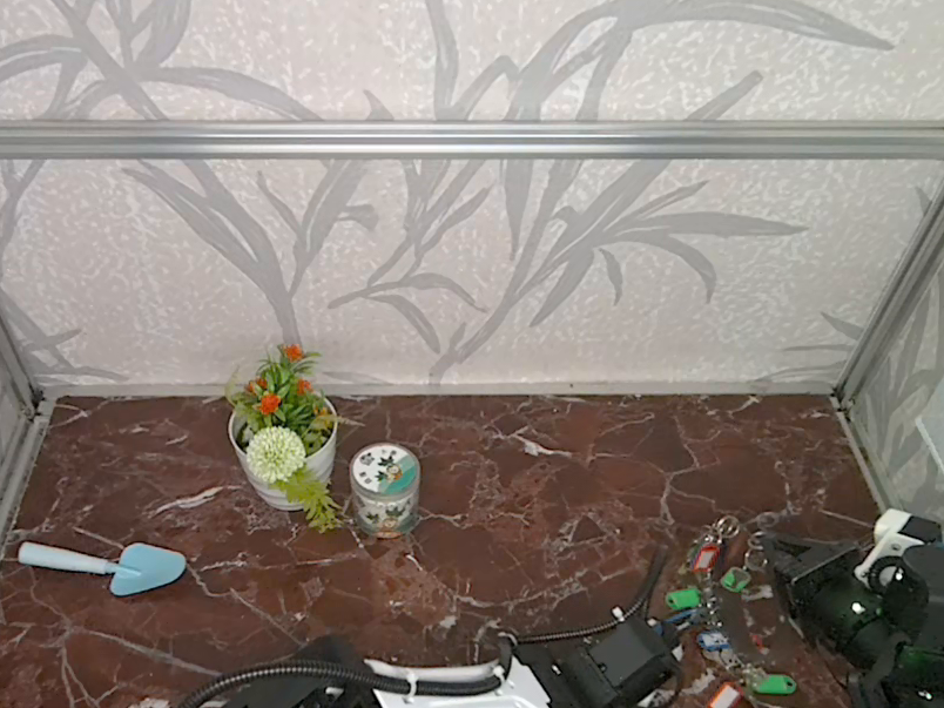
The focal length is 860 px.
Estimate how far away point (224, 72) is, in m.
0.932
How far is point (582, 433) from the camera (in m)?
1.199
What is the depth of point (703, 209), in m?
1.072
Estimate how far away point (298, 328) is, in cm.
120.9
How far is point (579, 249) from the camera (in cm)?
111.6
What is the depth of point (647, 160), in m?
1.022
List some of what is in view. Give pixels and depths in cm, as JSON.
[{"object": "potted artificial flower plant", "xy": [284, 422], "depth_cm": 100.6}, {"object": "printed snack jar", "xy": [384, 477], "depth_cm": 103.4}]
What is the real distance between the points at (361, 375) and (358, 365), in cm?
2.2
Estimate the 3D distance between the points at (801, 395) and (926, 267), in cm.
24.1
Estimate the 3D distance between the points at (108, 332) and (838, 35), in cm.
95.9
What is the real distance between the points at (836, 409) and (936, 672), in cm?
67.3
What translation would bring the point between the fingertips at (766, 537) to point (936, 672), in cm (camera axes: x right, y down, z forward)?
4.5, 8.7, -20.2
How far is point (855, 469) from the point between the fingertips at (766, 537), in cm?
40.0
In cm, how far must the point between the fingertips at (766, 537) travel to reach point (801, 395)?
49.0
